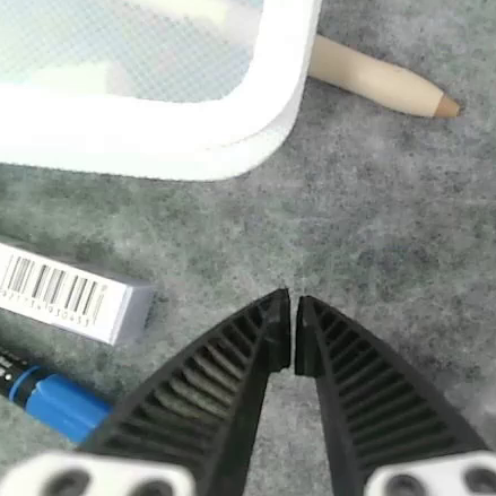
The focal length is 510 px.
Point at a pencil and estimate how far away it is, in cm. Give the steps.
Position in the image: (377, 79)
Opposite edges: (376, 103), (391, 63)
Apparent size = √((391 − 376)² + (103 − 63)²) = 43 px
True size ≈ 1.1 cm
Distance = focal length × true size ÷ apparent size = 510 × 1.1 ÷ 43 = 13.0 cm
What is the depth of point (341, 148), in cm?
14.0
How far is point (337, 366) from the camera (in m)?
0.10
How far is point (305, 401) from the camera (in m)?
0.14
